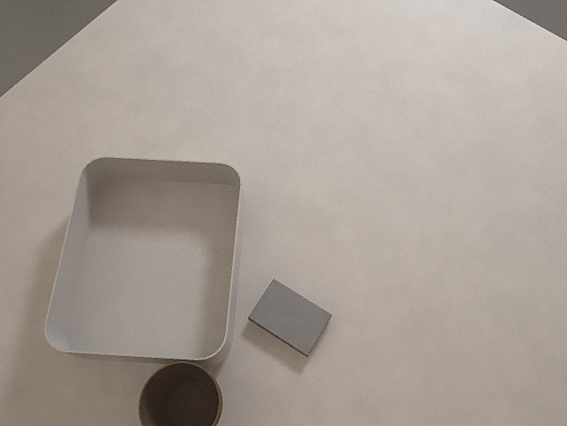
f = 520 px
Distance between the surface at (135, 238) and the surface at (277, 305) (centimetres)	22.1
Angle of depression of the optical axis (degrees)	68
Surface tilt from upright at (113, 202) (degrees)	90
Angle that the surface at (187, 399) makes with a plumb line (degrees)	90
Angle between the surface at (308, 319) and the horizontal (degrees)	0
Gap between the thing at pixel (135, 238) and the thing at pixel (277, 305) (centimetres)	1.8
